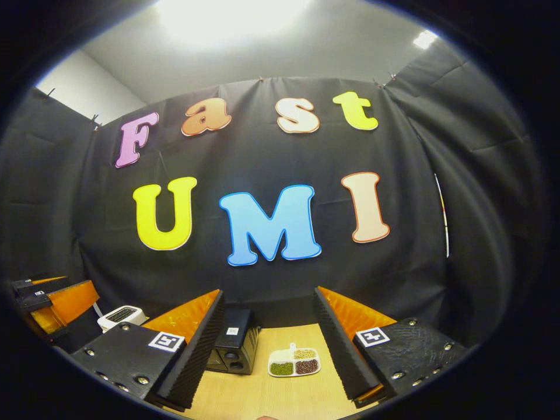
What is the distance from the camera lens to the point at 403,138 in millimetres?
825

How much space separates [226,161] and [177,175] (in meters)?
0.221

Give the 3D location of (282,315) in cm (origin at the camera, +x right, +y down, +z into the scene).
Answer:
(2.0, 48.4, 65.1)

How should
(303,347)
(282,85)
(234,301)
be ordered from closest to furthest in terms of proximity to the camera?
(303,347), (234,301), (282,85)

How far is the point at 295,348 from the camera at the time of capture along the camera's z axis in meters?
0.479

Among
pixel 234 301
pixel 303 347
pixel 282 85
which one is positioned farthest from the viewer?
pixel 282 85

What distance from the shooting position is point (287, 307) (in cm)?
65.7

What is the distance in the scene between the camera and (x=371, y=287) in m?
0.679

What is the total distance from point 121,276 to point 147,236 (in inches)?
11.63

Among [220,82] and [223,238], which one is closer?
[223,238]

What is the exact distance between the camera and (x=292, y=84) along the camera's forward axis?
90.3cm

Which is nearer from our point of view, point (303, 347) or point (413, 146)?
point (303, 347)

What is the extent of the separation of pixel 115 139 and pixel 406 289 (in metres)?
1.788

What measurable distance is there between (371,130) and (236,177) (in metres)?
0.764

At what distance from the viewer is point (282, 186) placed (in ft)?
2.406

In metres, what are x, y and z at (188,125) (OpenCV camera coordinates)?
(-0.434, -0.470, 0.743)

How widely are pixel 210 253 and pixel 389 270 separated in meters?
0.769

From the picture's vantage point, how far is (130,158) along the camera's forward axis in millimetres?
682

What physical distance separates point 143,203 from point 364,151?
3.440 feet

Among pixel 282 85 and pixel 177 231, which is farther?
pixel 282 85

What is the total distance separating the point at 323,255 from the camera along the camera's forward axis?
2.287 ft

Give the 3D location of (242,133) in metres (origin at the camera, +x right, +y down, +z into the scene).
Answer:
(-0.164, -0.396, 0.772)

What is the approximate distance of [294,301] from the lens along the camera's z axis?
2.173ft
